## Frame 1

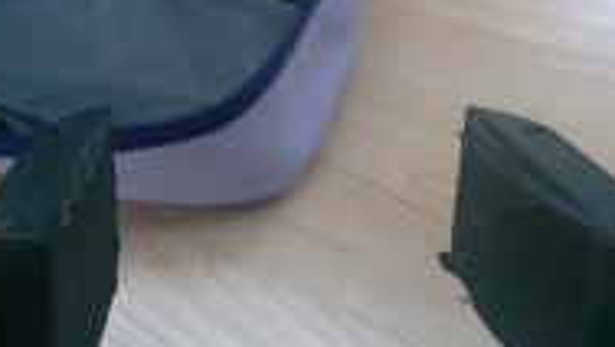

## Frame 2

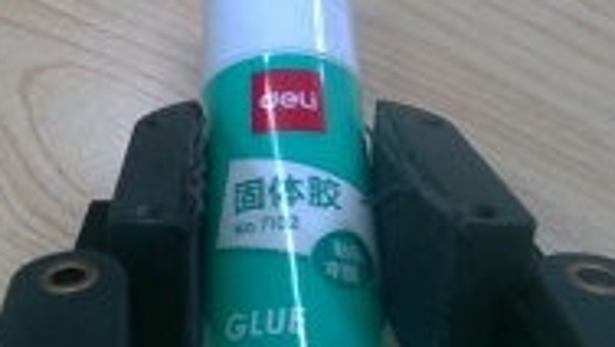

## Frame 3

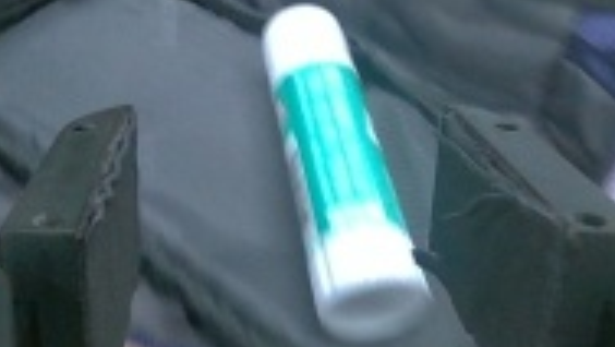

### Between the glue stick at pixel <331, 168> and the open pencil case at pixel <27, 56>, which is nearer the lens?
The glue stick.

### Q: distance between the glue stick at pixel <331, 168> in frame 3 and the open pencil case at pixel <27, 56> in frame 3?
Around 12.3 centimeters.

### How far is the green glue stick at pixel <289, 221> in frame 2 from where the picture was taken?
Around 8.8 centimeters.

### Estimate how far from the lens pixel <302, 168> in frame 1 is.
Around 20.1 centimeters.

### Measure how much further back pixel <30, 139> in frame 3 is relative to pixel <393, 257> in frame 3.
Around 4.2 centimeters.

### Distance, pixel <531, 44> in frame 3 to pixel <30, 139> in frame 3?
Around 14.8 centimeters.

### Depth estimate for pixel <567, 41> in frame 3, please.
Around 19.8 centimeters.

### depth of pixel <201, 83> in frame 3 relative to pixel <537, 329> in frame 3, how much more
Around 14.8 centimeters.

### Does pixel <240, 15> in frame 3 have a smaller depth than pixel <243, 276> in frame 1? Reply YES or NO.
NO.

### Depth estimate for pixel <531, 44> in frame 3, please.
Around 20.4 centimeters.

